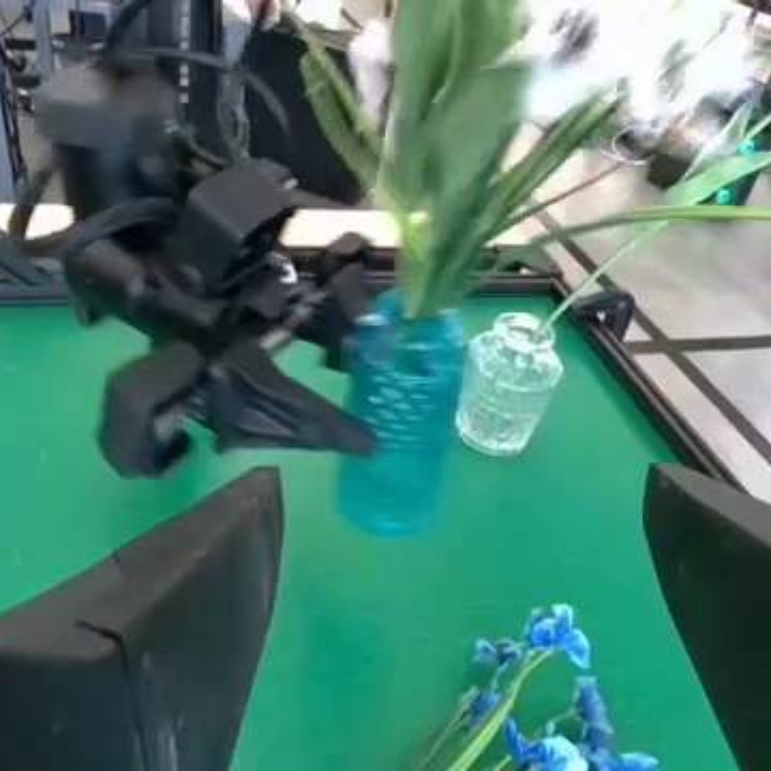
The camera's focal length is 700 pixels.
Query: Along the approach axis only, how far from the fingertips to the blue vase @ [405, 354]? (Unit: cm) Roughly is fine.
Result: 19
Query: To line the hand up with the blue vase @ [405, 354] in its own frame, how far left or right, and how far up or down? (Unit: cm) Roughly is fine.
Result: 1 to the left / 4 down
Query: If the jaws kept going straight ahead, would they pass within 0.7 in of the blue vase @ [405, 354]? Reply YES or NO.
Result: NO
